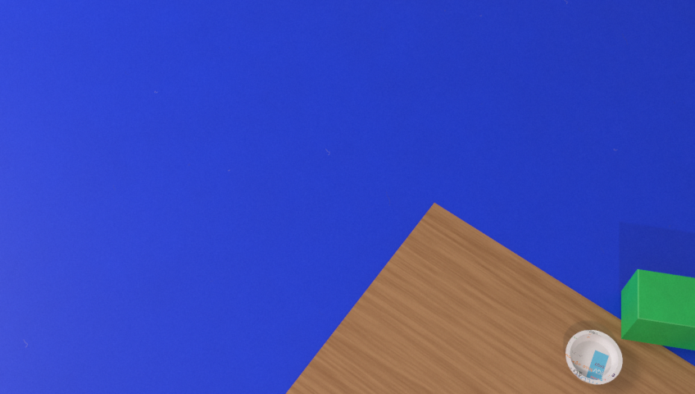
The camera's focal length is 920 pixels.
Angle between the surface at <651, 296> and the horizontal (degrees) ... 0
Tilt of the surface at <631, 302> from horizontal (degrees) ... 90
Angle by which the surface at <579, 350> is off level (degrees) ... 1
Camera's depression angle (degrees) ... 60
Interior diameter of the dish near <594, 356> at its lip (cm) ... 4
